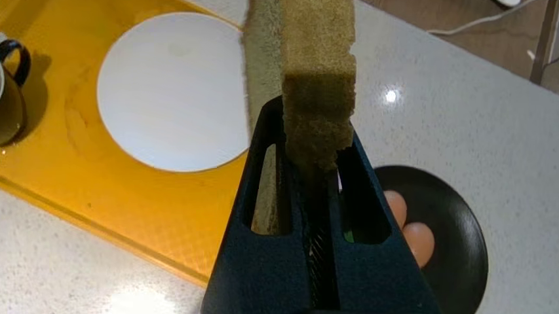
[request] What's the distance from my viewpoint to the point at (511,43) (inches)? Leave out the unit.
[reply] 67.4
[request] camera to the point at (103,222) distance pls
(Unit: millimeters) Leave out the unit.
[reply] 450
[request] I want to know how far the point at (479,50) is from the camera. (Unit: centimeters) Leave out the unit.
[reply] 167.9
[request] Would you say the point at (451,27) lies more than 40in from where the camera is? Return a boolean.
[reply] true
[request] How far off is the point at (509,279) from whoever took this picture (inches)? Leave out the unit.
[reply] 20.7
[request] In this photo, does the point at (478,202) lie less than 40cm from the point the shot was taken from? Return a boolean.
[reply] false
